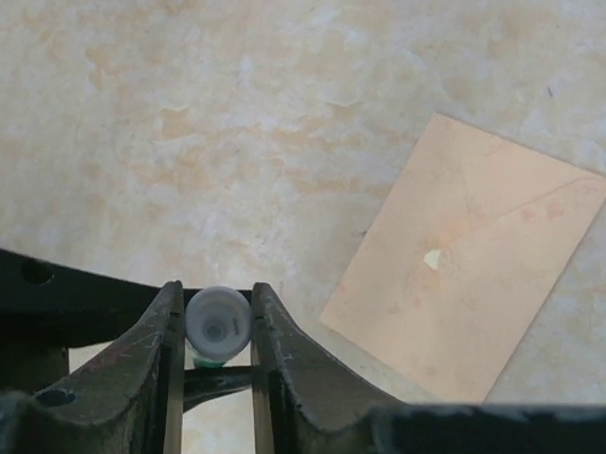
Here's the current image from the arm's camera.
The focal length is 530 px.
breadth of the envelope at column 490, row 209 (millimeters) = 111
the envelope at column 490, row 209 overall length (millimeters) = 160
camera-to-envelope at column 490, row 209 distance (millimeters) = 329
